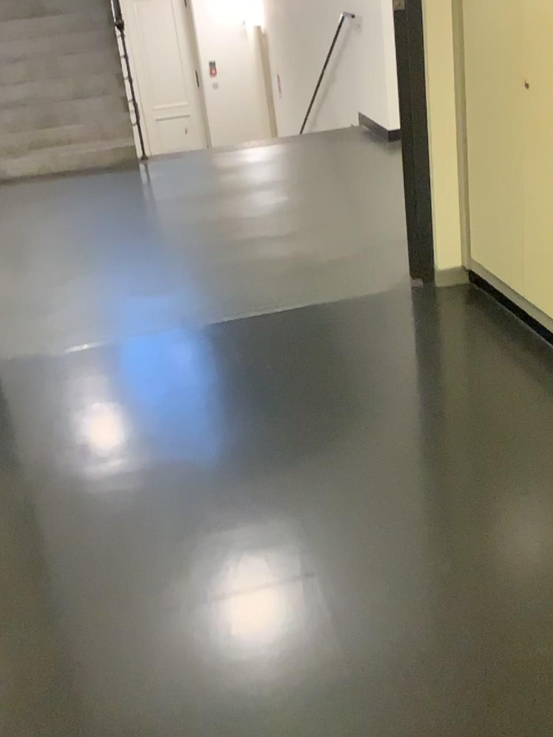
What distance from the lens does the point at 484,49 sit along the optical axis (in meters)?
3.43

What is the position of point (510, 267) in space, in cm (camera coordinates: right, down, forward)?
(91, -39, 360)

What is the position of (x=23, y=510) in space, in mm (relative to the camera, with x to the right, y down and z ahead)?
(-758, 427, 2873)

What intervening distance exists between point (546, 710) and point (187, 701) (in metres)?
0.75

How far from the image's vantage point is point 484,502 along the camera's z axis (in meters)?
2.58

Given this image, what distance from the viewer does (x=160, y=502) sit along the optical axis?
9.21ft

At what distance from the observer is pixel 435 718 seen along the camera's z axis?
1903mm

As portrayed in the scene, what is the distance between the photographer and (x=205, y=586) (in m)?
2.41

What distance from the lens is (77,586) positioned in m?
2.48

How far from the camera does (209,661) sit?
7.08ft

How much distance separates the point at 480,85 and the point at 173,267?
1.99m

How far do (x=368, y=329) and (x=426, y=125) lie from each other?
0.89 m

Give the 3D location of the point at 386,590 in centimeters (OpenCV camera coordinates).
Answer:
(27, 54, 230)

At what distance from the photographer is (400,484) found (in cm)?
272

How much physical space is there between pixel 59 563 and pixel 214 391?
105 cm

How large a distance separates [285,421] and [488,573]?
3.45 ft

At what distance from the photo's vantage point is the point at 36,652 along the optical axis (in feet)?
7.44
